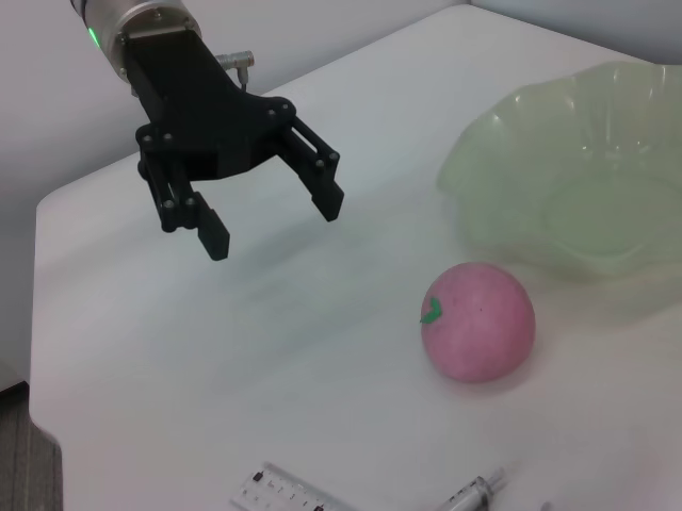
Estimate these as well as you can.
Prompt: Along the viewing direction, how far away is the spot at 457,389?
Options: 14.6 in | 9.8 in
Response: 14.6 in

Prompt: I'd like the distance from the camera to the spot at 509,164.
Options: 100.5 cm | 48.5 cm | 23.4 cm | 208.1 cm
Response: 48.5 cm

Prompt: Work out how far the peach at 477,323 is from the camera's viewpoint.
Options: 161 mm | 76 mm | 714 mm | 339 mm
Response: 339 mm

